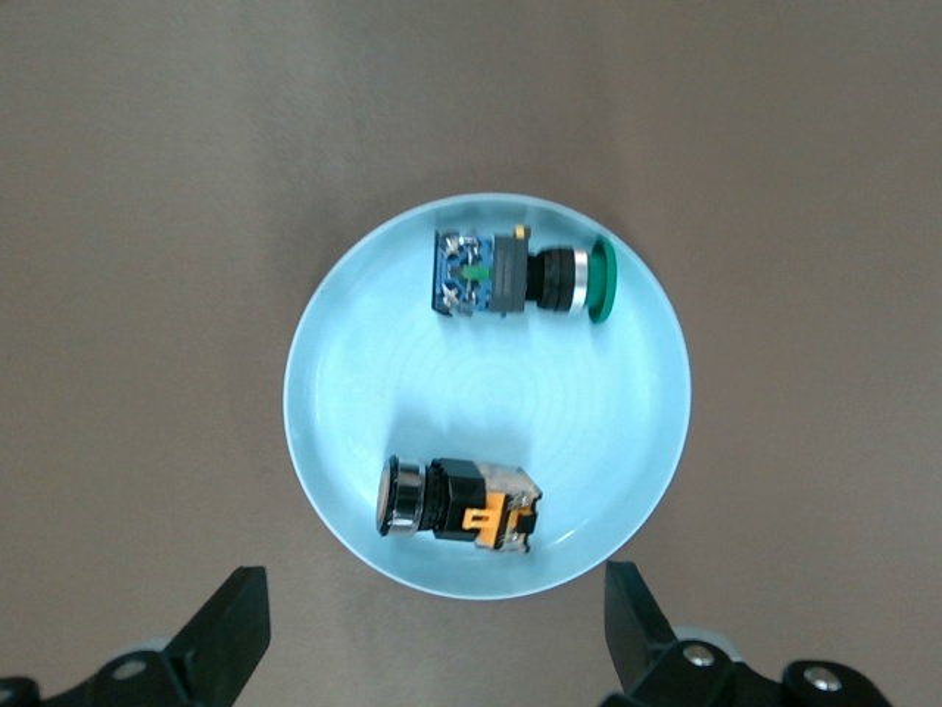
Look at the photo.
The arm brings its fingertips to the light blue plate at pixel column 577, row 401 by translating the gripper 6.0 centimeters right, 3.2 centimeters up and 11.7 centimeters forward.
